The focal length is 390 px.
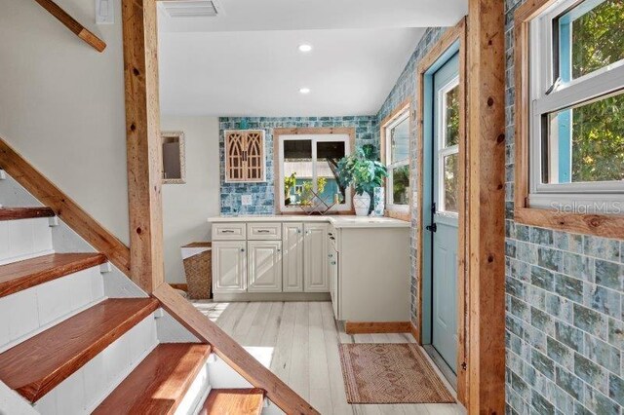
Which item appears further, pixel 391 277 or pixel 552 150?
pixel 391 277

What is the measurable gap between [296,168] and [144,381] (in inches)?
152

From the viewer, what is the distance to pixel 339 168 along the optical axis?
462 centimetres

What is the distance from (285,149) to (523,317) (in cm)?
384

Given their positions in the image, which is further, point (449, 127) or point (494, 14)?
point (449, 127)

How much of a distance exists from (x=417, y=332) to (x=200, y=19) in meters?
2.70

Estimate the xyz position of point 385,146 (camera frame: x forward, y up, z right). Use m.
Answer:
(4.59, 0.72, 0.87)

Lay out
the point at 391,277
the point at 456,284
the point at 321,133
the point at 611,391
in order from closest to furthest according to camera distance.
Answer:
the point at 611,391 → the point at 456,284 → the point at 391,277 → the point at 321,133

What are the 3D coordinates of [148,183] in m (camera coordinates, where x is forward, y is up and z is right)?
(1.71, 0.11, -0.72)

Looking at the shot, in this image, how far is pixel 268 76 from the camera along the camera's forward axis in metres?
3.64

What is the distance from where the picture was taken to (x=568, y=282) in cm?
134

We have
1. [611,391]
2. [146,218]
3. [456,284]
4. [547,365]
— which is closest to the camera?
[611,391]

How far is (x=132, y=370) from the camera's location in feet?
4.89

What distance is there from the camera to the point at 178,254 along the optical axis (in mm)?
5012

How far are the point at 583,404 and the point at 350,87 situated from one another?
330cm

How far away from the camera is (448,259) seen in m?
2.69

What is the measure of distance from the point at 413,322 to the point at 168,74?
3.11 m

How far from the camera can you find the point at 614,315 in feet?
3.75

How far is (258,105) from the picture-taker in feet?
14.8

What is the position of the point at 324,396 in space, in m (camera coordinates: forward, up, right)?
(2.38, -1.15, 0.07)

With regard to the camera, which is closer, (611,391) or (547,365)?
(611,391)

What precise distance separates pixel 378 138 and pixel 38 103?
3.76m

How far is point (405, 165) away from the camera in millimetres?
3848
